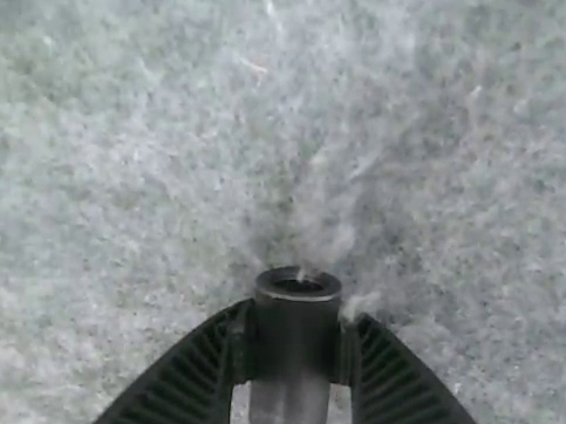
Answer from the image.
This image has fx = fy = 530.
What distance separates pixel [300, 199] from pixel [418, 117] in mm? Format: JSON Answer: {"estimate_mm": 34}
Using depth, how far is pixel [164, 202] from the dark sleeve at [292, 387] in mm? Format: JSON Answer: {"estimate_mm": 53}
Say the depth of the dark sleeve at [292, 387]. I need it in mm. Format: JSON Answer: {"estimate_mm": 115}
Less than 80 mm between the lens and pixel [73, 273]? Format: JSON Answer: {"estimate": false}
how far away is pixel [379, 20] from the camera in this shot
I need it in mm. Format: JSON Answer: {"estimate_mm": 118}
Depth estimate for pixel [418, 117], please. I need it in mm. Format: JSON Answer: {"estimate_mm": 121}
Estimate the camera's range to pixel [280, 217]. I need it in mm. Format: JSON Answer: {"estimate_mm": 128}
